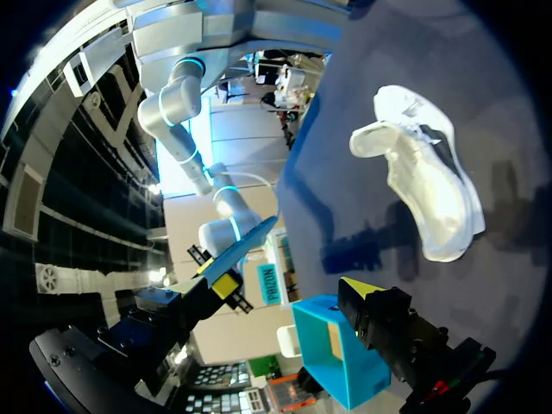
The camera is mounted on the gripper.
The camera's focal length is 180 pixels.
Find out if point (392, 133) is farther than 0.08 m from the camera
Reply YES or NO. YES.
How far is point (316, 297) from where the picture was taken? 0.634 m.
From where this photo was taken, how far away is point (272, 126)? 2.675 m.
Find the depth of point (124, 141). 3.780 m.
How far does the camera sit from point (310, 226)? 0.727 m.
